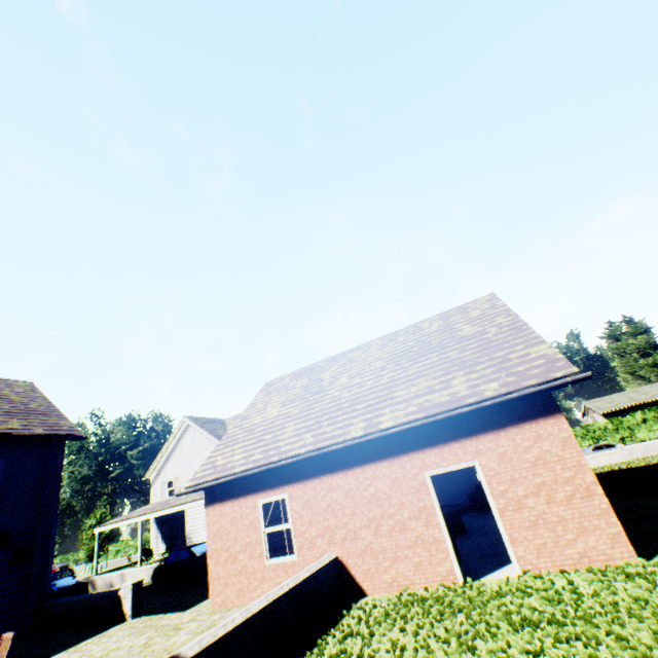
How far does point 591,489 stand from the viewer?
6449 mm

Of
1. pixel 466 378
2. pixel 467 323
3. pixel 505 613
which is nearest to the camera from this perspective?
pixel 505 613

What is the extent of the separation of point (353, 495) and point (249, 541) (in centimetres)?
351

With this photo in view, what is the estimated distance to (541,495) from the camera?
266 inches

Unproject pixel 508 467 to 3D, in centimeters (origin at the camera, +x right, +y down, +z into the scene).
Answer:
(390, 301, 715)

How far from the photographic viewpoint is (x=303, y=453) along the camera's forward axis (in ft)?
30.0

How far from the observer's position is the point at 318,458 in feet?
30.0

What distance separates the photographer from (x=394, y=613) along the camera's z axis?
609cm

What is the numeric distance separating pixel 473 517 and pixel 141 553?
23.7 m

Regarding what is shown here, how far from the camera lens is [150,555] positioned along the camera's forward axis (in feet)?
79.6

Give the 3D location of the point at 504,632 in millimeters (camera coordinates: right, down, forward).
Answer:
(2473, 4285, 4641)

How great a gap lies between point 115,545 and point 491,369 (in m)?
89.1

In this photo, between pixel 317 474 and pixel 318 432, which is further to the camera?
pixel 318 432

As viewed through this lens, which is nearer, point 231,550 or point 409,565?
point 409,565

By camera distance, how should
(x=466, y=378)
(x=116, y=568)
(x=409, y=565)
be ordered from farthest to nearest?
(x=116, y=568)
(x=466, y=378)
(x=409, y=565)

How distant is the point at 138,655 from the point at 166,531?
2685cm

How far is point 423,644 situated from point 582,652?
79.3 inches

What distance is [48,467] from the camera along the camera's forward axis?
13938mm

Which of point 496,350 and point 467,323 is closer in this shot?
point 496,350

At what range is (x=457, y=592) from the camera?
6289 mm

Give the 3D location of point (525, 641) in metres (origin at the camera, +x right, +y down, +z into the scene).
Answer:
(2.59, 4.11, 4.33)

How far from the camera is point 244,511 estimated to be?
970 centimetres

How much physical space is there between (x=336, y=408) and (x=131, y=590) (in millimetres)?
8827
